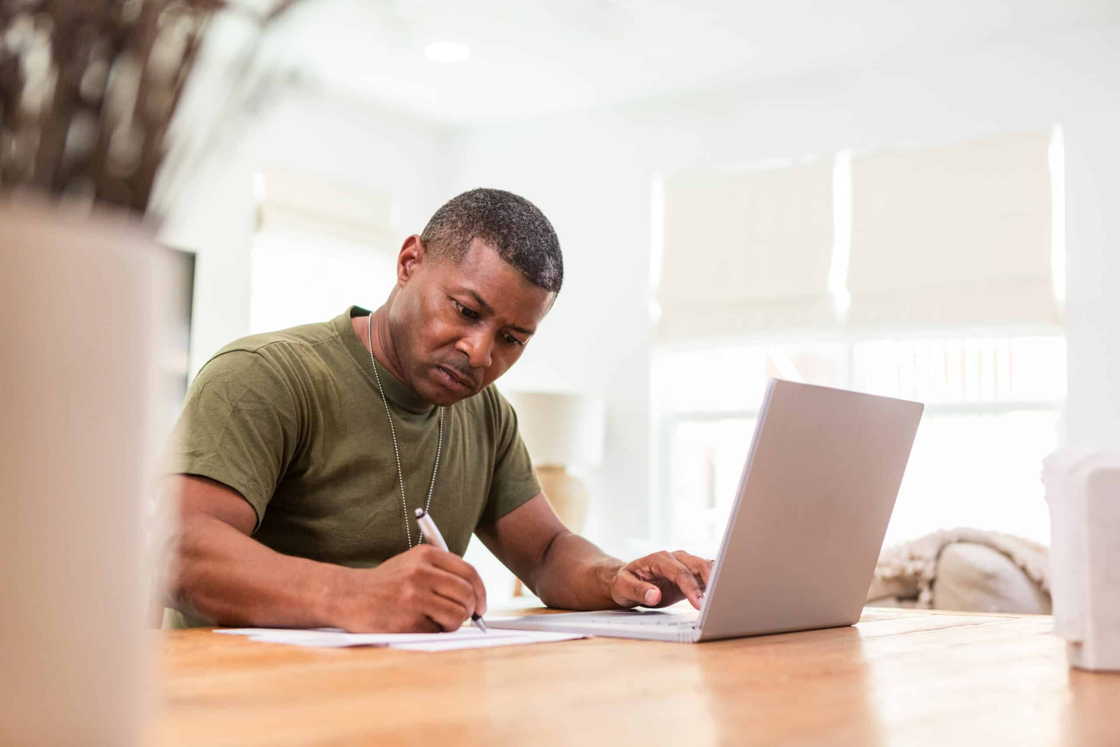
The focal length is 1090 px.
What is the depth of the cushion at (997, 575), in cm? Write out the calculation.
Opposite edges: (932, 592), (1050, 598)
Real size ≈ 34.5 cm
Size in pixels = sqrt((1050 - 932)^2 + (598 - 592)^2) = 118 px
Depth = focal length * real size / size in pixels = 1090 * 34.5 / 118 = 318.7 cm
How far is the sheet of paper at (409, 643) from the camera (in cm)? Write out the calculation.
Opposite edges: (250, 640), (583, 636)
Real size ≈ 31.1 cm
Size in pixels = sqrt((583 - 250)^2 + (640 - 636)^2) = 333 px
Depth = focal length * real size / size in pixels = 1090 * 31.1 / 333 = 101.8 cm
